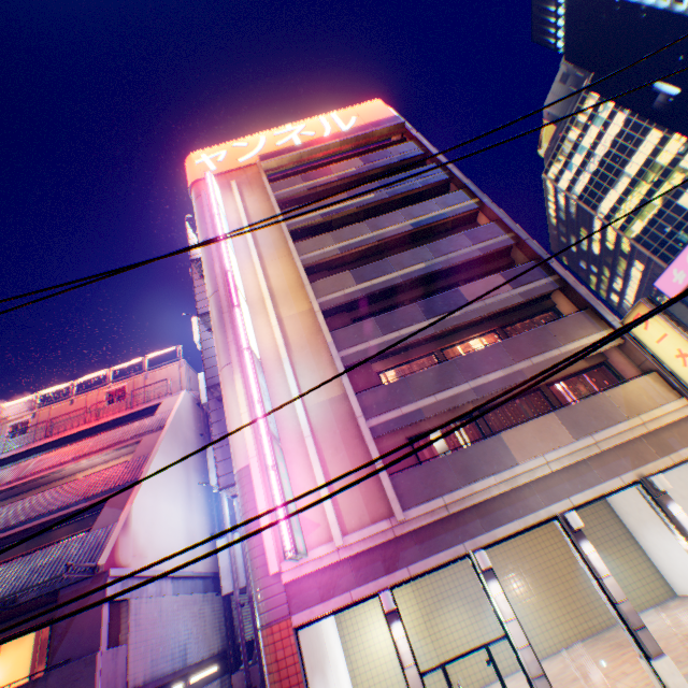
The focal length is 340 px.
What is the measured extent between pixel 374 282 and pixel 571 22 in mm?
60956

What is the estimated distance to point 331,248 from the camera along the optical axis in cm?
1758

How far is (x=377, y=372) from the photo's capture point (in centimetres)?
1499

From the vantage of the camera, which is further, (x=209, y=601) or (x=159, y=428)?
(x=159, y=428)

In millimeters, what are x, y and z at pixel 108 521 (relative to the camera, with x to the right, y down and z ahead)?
(-8113, 6117, 11828)

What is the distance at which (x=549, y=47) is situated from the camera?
52.3 meters

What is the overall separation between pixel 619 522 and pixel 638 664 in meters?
7.12

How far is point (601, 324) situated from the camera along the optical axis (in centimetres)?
1330

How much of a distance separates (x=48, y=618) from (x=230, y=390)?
8.68m

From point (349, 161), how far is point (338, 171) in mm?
1230

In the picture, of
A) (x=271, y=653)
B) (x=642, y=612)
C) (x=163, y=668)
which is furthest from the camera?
(x=642, y=612)

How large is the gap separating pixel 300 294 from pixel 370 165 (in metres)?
10.9

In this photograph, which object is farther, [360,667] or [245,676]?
[360,667]

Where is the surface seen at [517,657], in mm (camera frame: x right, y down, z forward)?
(4432, 7999, 8781)

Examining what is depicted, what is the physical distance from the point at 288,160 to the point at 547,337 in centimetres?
1895

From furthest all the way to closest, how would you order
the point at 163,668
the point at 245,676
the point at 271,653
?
1. the point at 245,676
2. the point at 163,668
3. the point at 271,653

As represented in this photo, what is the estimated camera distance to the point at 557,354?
12812mm

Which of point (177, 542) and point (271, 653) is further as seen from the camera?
point (177, 542)

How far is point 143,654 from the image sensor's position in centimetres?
1023

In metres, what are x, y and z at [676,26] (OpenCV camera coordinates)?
(36.36, -34.72, 37.59)

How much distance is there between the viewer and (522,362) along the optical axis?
1278 cm

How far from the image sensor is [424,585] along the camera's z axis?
51.2 ft

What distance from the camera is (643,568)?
1503 cm
